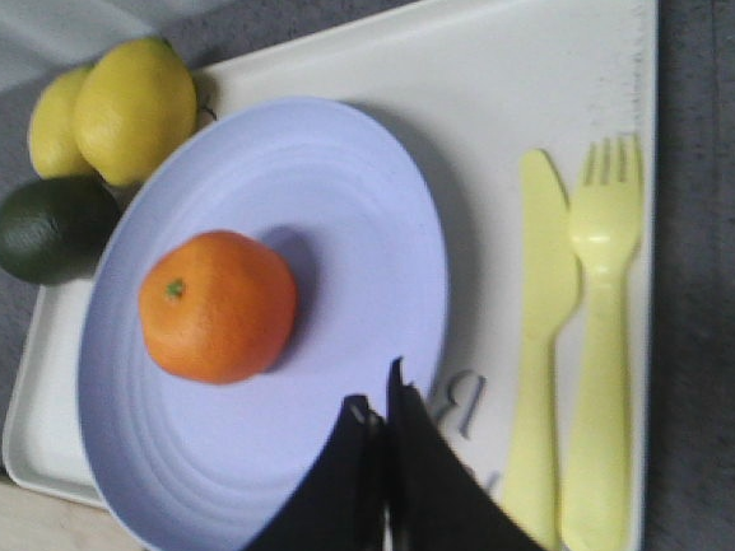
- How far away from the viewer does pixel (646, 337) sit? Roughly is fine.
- 21 centimeters.
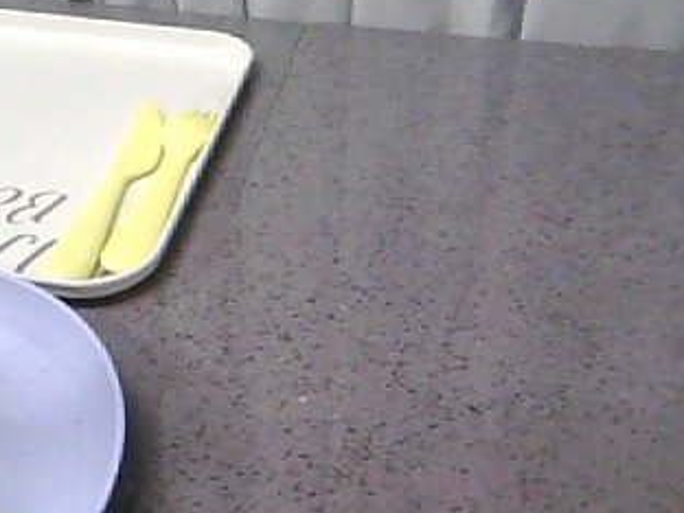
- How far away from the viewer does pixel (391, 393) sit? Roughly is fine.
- 43 centimeters.
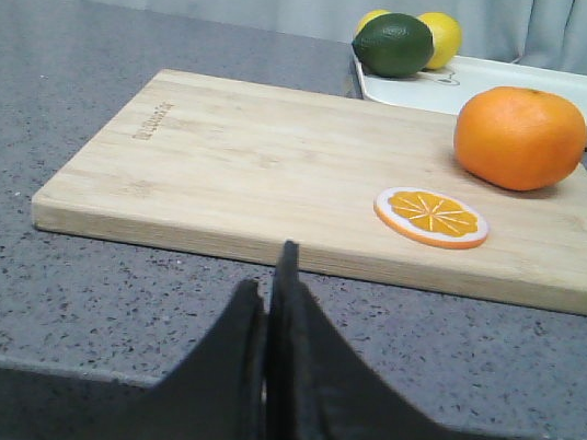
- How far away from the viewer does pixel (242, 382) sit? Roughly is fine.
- 8 centimeters.
